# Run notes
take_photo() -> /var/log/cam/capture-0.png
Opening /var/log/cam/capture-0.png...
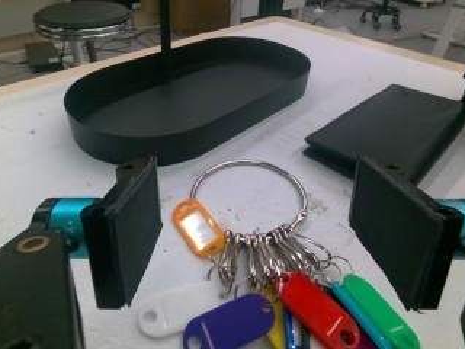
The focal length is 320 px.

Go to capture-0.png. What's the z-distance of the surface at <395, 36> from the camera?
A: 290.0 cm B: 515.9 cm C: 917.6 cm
A
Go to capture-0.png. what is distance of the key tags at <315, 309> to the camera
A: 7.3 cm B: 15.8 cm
B
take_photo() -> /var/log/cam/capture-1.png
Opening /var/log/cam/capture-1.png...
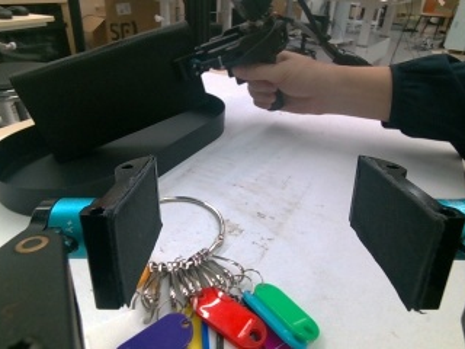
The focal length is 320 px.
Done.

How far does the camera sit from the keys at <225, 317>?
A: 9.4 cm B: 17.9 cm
B
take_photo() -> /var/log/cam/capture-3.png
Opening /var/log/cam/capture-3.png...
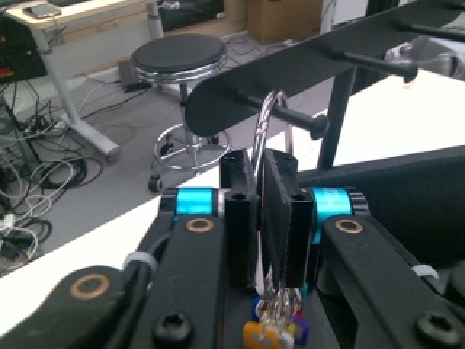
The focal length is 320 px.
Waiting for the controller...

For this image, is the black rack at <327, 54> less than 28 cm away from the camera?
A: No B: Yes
B
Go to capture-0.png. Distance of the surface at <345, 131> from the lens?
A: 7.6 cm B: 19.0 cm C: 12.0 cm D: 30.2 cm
D
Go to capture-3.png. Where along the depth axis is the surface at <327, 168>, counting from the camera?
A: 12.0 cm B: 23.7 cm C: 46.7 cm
B
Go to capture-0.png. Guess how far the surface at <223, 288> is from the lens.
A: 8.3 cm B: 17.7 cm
B
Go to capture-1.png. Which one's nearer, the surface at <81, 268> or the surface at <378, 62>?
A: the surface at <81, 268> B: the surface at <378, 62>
A
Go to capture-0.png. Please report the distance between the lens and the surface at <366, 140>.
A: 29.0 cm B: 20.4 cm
A
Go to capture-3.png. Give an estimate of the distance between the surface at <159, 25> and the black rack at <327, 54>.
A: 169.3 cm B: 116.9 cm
A
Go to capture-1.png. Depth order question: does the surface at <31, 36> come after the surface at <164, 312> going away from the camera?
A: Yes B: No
A
